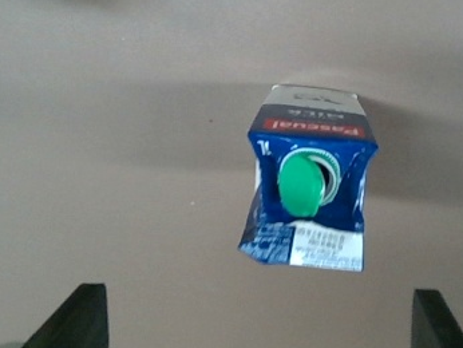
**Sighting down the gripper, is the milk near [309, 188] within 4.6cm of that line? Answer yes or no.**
yes

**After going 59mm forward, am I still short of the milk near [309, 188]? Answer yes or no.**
yes

